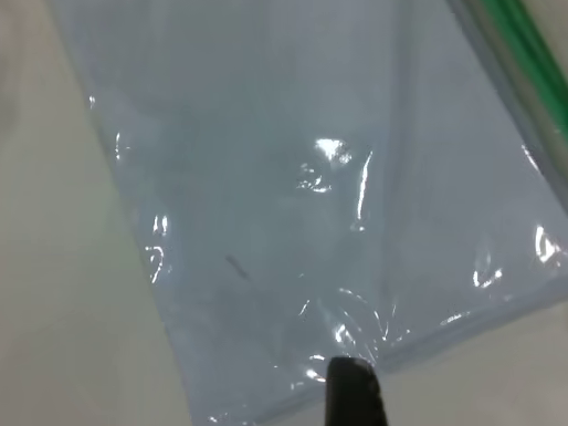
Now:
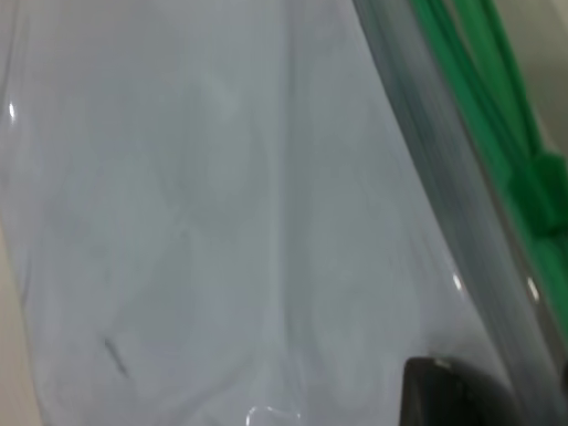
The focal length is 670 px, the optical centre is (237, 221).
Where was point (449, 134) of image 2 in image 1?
[498, 106]
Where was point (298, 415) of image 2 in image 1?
[392, 284]
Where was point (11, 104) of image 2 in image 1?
[119, 96]
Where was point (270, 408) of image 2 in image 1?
[368, 284]
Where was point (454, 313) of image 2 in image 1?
[501, 205]
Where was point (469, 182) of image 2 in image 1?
[510, 131]
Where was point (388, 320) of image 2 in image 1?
[458, 215]
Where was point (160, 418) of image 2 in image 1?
[273, 309]
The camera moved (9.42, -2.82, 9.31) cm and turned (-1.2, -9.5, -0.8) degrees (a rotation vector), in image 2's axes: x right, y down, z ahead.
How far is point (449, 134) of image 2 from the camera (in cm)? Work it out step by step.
Match in image 1: (498, 106)
Lens distortion: small
Corrected for the turn = (498, 106) rotated by (1.2, 9.5, 0.8) degrees = (639, 86)
Disparity in x = 639 − 449 = 190 px
Pixels from centre = 639 − 237 = 402 px
Depth = (focal length × move right − pixels from centre × move ahead) / disparity = (670 × 9.42 − 402 × 9.31) / 190 = (6311.4 − 3742.62) / 190 = 2568.78 / 190 = 13.5 cm
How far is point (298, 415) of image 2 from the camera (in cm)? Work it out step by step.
Match in image 1: (392, 284)
Lens distortion: small
Corrected for the turn = (392, 284) rotated by (1.2, 9.5, 0.8) degrees = (514, 276)
Disparity in x = 514 − 298 = 216 px
Pixels from centre = 514 − 237 = 277 px
Depth = (focal length × move right − pixels from centre × move ahead) / disparity = (670 × 9.42 − 277 × 9.31) / 216 = (6311.4 − 2578.87) / 216 = 3732.53 / 216 = 17.3 cm
